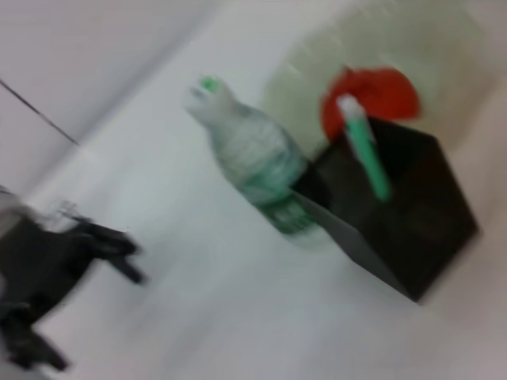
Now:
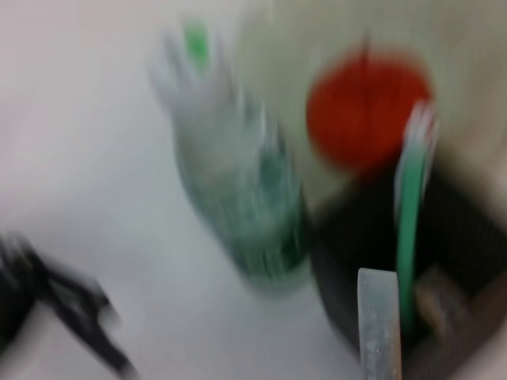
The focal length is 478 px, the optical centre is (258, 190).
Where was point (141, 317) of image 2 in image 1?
[233, 305]
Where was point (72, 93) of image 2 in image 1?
[170, 171]
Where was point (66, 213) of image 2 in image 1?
[176, 251]
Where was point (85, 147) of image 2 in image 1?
[183, 204]
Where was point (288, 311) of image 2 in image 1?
[334, 274]
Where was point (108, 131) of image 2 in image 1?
[197, 188]
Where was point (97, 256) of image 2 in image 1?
[199, 273]
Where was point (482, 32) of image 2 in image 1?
[446, 42]
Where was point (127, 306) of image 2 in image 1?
[224, 300]
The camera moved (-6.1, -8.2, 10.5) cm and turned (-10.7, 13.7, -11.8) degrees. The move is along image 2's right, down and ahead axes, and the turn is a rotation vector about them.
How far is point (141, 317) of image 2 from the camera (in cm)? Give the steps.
Match in image 1: (233, 305)
Lens distortion: small
Corrected for the turn = (233, 305) rotated by (10.7, -13.7, 11.8) degrees = (103, 197)
Shift in y = 197 - 317 = -120 px
Pixels from centre = 197 - 190 = 7 px
Depth = (focal length * move down - pixels from centre * move ahead) / shift = (478 * (-8.2) - 7 * 10.5) / (-120) = (-3919.6 - 73.5) / (-120) = -3993.1 / (-120) = 33.3 cm
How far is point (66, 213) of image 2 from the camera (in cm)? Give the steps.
Match in image 1: (176, 251)
Lens distortion: small
Corrected for the turn = (176, 251) rotated by (10.7, -13.7, 11.8) degrees = (49, 131)
Shift in y = 131 - 213 = -82 px
Pixels from centre = 131 - 190 = -59 px
Depth = (focal length * move down - pixels from centre * move ahead) / shift = (478 * (-8.2) - (-59) * 10.5) / (-82) = (-3919.6 - (-619.5)) / (-82) = -3300.1 / (-82) = 40.2 cm
